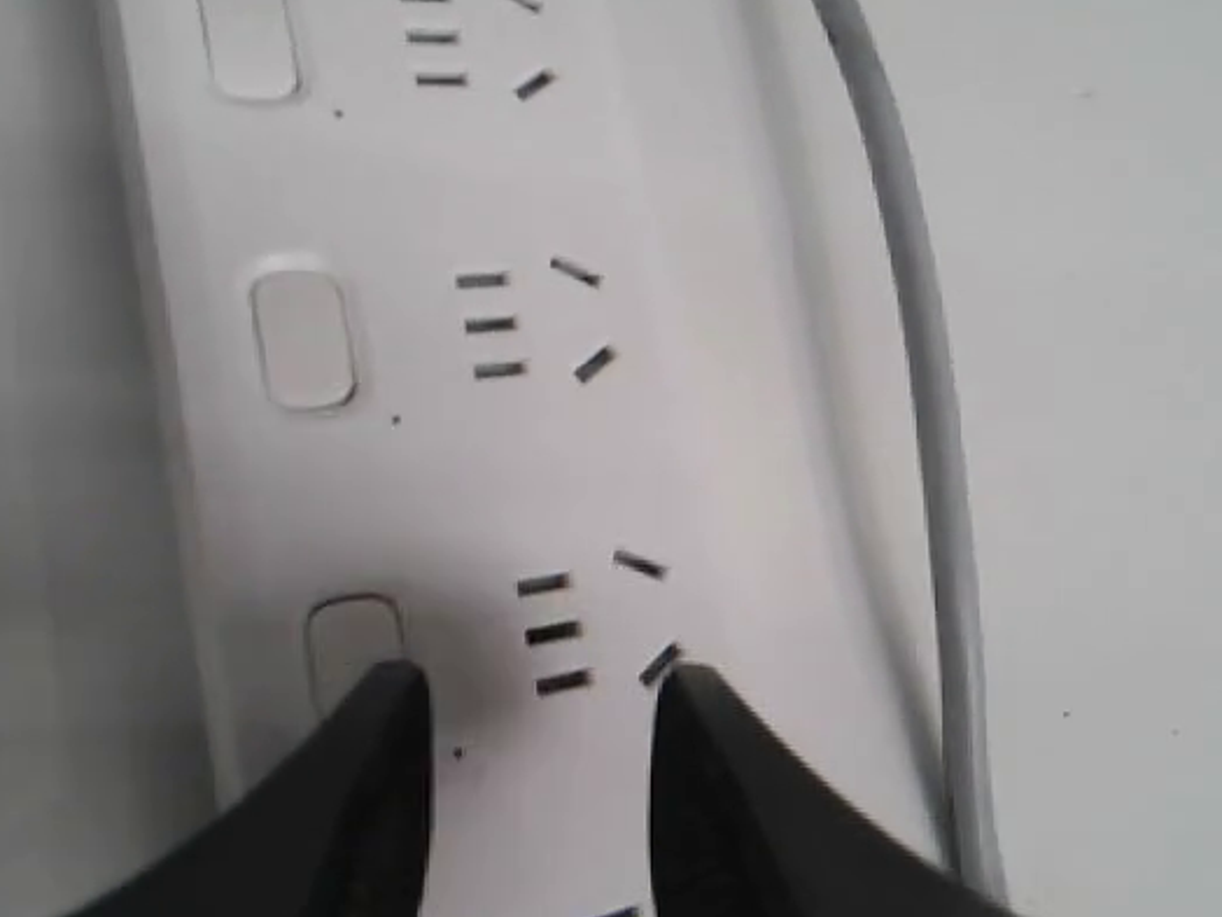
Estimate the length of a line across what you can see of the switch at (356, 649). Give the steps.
Real size ≈ 1.2 cm
Opposite edges: (306, 661), (404, 639)
Apparent size = √((404 - 306)² + (661 - 639)²) = 100 px
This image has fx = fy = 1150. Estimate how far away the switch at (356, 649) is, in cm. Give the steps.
Depth = focal length · real size / apparent size = 1150 · 1.2 / 100 = 13.8 cm
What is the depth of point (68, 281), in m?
0.164
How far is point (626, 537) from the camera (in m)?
0.156
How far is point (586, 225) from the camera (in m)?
0.164
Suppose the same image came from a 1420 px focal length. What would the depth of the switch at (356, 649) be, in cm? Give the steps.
Depth = focal length · real size / apparent size = 1420 · 1.2 / 100 = 17.0 cm
